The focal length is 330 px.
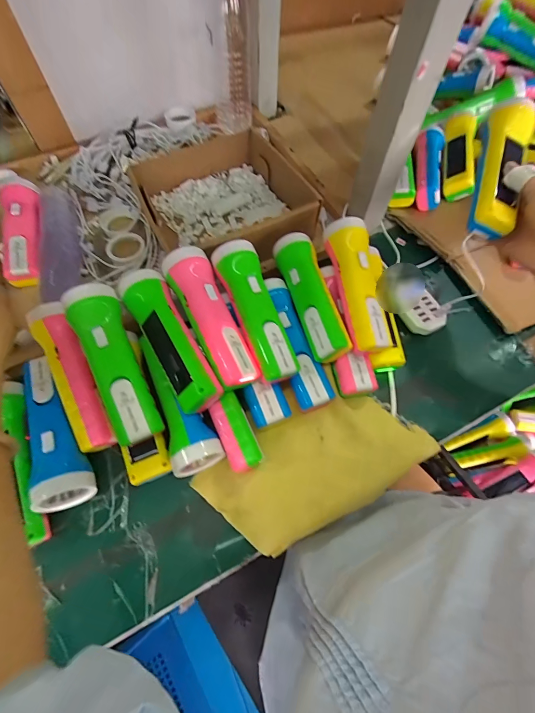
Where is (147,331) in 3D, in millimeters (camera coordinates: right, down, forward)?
(-127, -26, 346)

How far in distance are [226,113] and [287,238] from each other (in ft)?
1.227

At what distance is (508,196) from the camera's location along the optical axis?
0.340m

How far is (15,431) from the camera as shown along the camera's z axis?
0.325 m

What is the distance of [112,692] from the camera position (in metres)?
0.162

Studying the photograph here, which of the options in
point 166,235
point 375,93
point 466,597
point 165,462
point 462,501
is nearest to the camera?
point 466,597

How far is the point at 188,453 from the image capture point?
12.37 inches

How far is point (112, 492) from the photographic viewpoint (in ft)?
1.116

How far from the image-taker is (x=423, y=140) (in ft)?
1.756

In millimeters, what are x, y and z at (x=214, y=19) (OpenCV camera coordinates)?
(-78, -500, 484)

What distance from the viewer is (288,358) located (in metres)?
0.338

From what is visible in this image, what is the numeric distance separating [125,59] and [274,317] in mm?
536

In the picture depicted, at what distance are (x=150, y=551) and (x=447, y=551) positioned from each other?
0.261 meters

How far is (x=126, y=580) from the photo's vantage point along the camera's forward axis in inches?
12.06

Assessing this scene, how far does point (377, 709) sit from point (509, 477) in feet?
2.003

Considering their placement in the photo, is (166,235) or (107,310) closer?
(107,310)

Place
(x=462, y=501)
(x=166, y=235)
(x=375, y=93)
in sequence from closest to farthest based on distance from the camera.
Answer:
(x=462, y=501)
(x=166, y=235)
(x=375, y=93)

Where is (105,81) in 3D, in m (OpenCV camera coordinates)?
(-0.273, -0.462, 0.548)

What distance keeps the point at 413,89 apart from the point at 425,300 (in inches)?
8.87

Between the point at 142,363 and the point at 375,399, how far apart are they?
27.3 cm

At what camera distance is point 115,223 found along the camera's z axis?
48.7 centimetres

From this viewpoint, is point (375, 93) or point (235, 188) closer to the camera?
point (235, 188)

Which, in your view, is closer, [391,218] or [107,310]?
[107,310]
